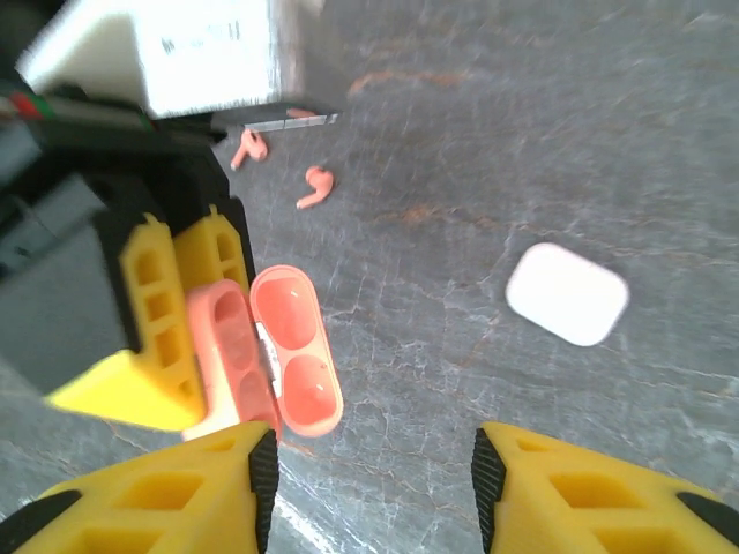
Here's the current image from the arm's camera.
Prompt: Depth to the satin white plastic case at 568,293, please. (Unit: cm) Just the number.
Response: 24.4

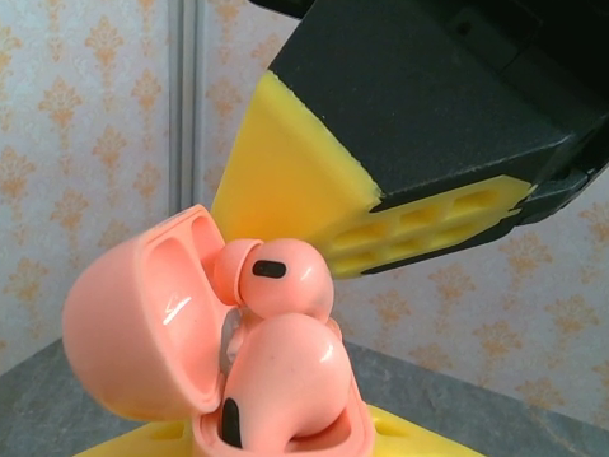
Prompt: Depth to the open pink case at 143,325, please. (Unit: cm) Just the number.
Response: 5.7

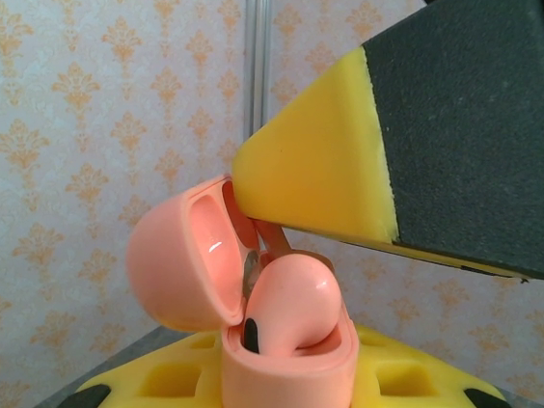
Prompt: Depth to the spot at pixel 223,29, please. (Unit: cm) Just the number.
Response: 64.7

